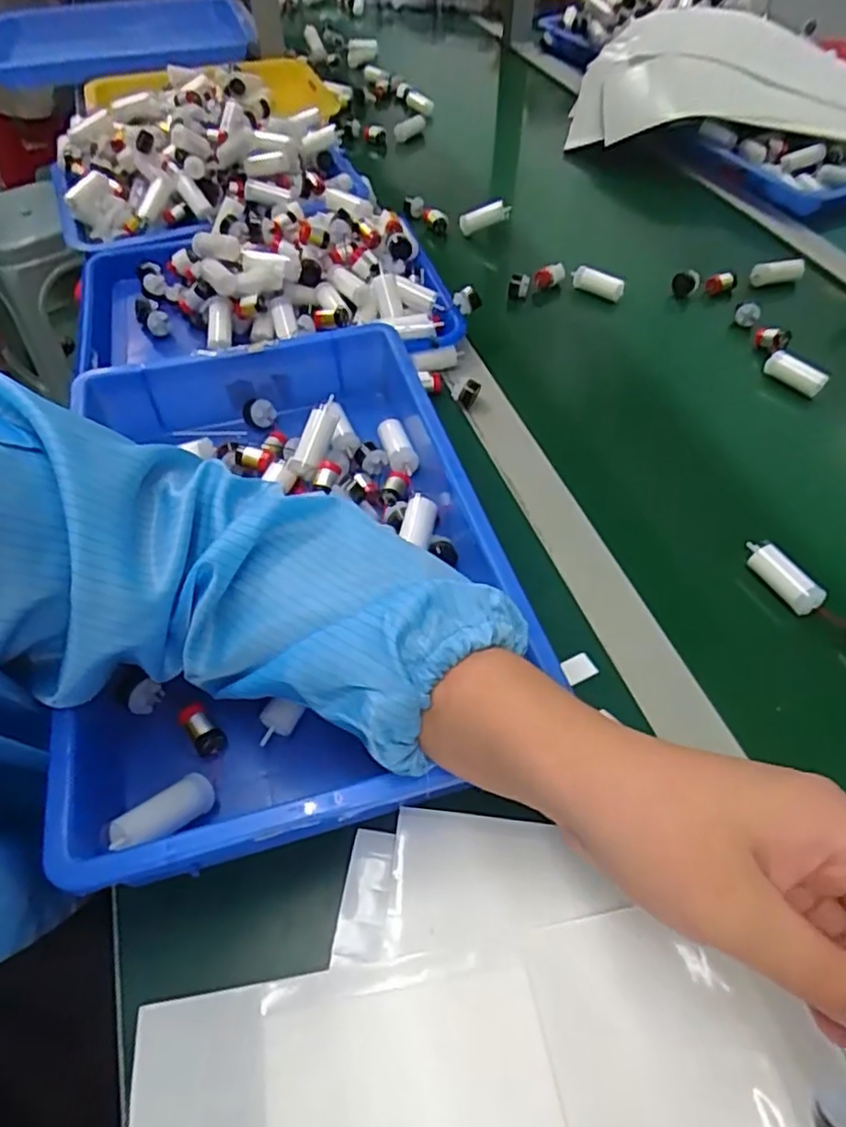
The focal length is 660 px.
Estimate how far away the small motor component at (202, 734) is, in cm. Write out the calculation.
Opposite edges: (187, 705), (218, 755)
Actual span: about 3.1 cm
Span in the image = sqrt((218 - 187)^2 + (755 - 705)^2) = 59 px
Distance from the camera = focal length * actual span / span in the image = 660 * 3.1 / 59 = 34.7 cm
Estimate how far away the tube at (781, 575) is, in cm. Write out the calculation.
Opposite edges: (746, 543), (819, 609)
Actual span: about 6.5 cm
Span in the image = sqrt((819 - 746)^2 + (609 - 543)^2) = 98 px
Distance from the camera = focal length * actual span / span in the image = 660 * 6.5 / 98 = 43.8 cm
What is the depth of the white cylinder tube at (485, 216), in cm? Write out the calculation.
Opposite edges: (459, 228), (510, 206)
Actual span: about 6.3 cm
Span in the image = sqrt((510 - 459)^2 + (228 - 206)^2) = 56 px
Distance from the camera = focal length * actual span / span in the image = 660 * 6.3 / 56 = 74.2 cm
